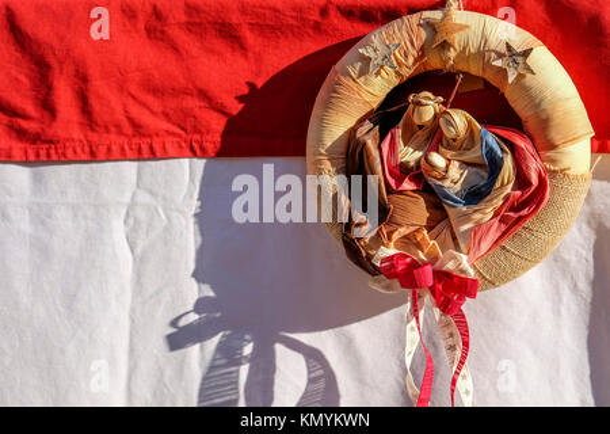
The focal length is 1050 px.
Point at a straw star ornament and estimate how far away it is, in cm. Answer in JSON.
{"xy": [514, 63], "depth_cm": 111.1}
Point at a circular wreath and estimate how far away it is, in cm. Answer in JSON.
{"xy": [502, 72], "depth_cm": 112.0}
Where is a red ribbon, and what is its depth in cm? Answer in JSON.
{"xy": [443, 300], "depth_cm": 112.5}
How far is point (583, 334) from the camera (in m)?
1.213
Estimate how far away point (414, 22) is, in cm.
113.9
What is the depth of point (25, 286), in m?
1.256
